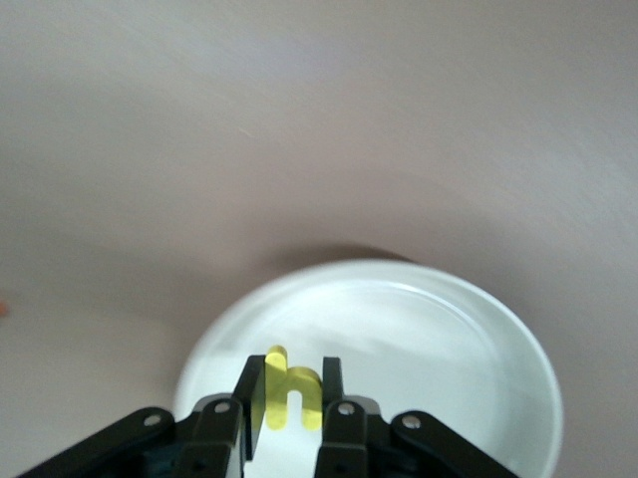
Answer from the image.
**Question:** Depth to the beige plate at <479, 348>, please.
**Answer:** 203 millimeters

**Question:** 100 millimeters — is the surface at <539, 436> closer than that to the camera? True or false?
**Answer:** false

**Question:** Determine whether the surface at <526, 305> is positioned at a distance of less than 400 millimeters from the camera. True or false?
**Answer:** true

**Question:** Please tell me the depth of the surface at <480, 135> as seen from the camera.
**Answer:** 185 millimeters

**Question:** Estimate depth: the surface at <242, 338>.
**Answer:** 199 millimeters

